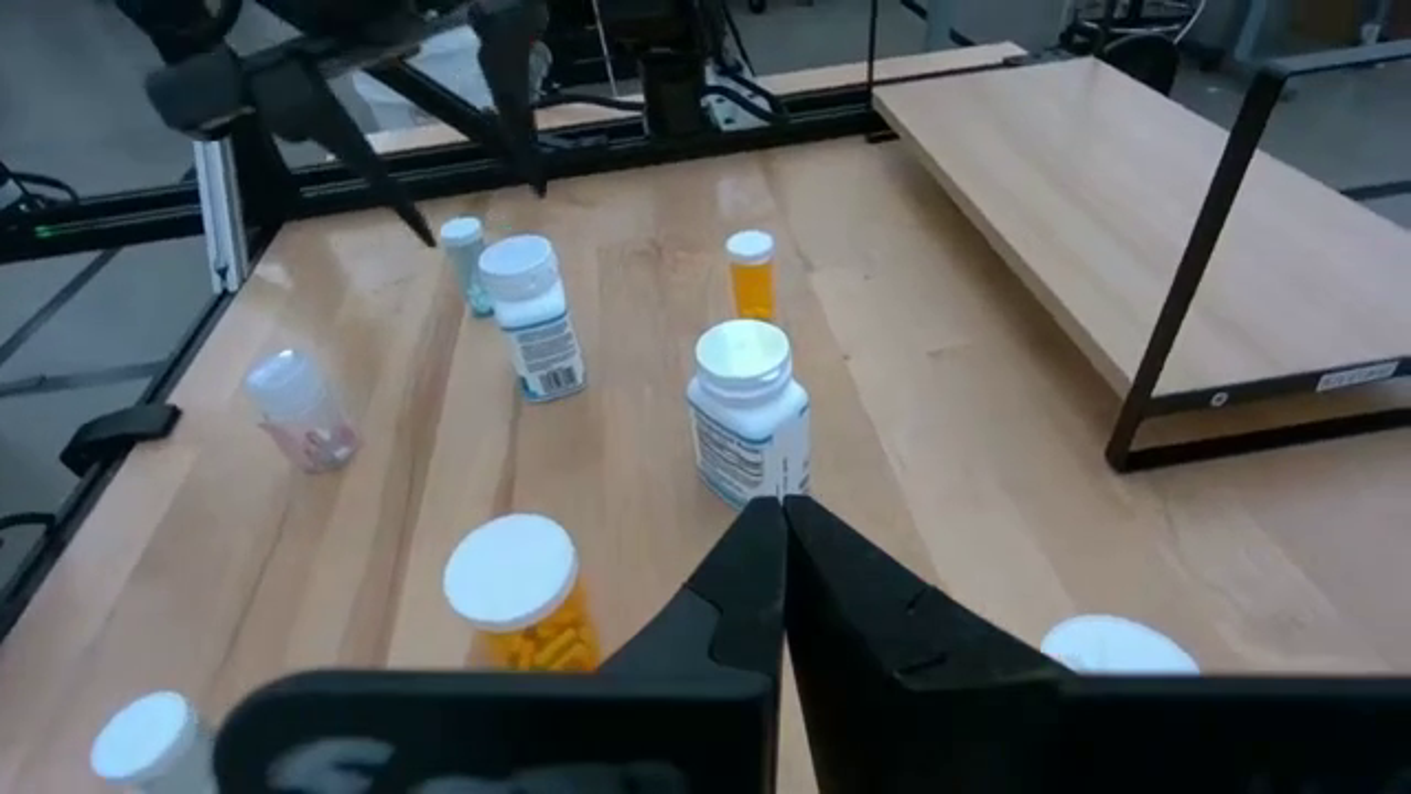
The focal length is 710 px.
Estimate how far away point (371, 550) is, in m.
0.339
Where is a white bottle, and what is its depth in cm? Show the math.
Location: (746, 398)
Edges: (692, 420), (808, 402)
Size in pixels = √((808 − 692)² + (420 − 402)²) = 117 px
Physical size ≈ 5.1 cm
Distance = focal length × physical size ÷ size in pixels = 710 × 5.1 ÷ 117 = 30.9 cm
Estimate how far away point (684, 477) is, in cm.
35.5
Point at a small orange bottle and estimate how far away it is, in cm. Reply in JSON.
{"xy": [752, 243], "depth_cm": 39.6}
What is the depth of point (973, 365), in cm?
39.7
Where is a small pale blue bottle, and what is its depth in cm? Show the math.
Location: (464, 232)
Edges: (459, 217), (473, 315)
Size in pixels = √((473 − 459)² + (315 − 217)²) = 99 px
Physical size ≈ 6.6 cm
Distance = focal length × physical size ÷ size in pixels = 710 × 6.6 ÷ 99 = 47.3 cm
